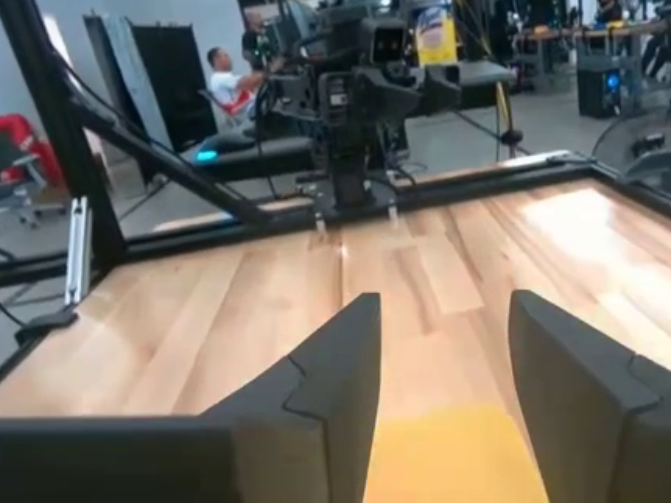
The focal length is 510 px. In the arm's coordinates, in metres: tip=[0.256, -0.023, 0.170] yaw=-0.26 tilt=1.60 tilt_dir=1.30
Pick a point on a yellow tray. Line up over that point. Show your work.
Yellow tray: at (444, 457)
Where the gripper would land: below the picture
Error right in the picture ≈ -0.009 m
Error up in the picture ≈ 0.102 m
Picture right, in the arm's axes = (cos(yaw), sin(yaw)) = (cos(-0.26), sin(-0.26)) = (0.966, -0.257)
Picture up, in the arm's axes = (-sin(yaw), cos(yaw)) = (0.257, 0.966)
Move = error right * picture right + error up * picture up = -0.009 * (0.966, -0.257) + 0.102 * (0.257, 0.966) = (0.018, 0.101) m
Target = tip + move = (0.256, -0.023) + (0.018, 0.101) = (0.274, 0.078) m
Length of the move = sqrt(0.018^2 + 0.101^2) = 0.103 m
Lined up already (within 0.02 m)? 0.103 >= 0.02, so no
